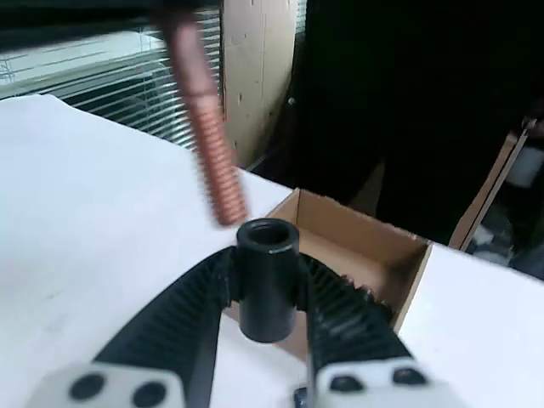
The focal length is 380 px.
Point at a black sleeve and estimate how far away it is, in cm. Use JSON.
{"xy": [268, 290], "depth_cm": 12.7}
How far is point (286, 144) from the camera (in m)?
1.556
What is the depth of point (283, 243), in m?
0.124
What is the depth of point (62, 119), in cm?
59.6
